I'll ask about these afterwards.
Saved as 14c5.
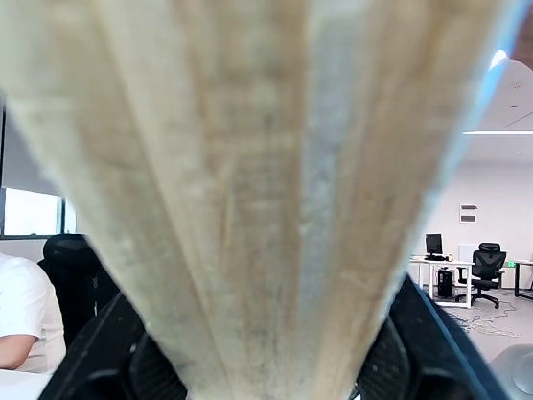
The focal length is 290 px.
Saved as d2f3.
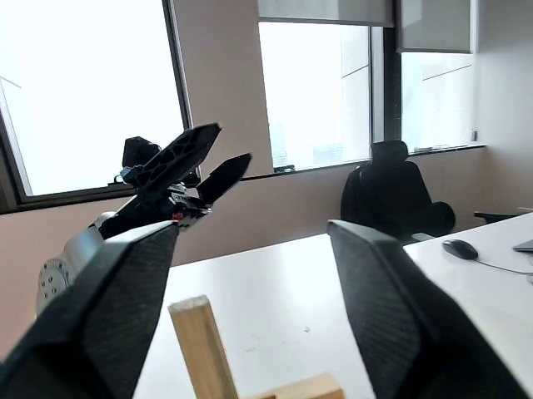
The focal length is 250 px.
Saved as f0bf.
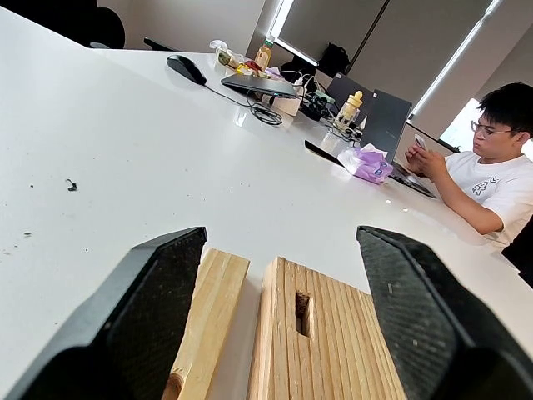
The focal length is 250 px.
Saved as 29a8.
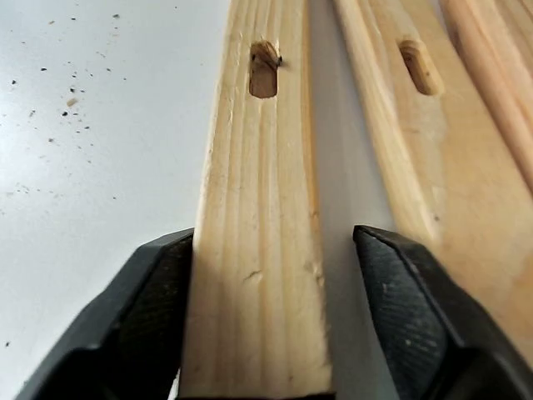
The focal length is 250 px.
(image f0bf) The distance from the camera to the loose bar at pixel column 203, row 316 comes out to 0.145 meters.
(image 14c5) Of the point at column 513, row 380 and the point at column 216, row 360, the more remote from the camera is the point at column 513, row 380.
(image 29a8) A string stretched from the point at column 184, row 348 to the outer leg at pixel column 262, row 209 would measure 0.046 meters.
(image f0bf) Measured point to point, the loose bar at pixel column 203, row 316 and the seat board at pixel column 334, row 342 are 0.084 meters apart.
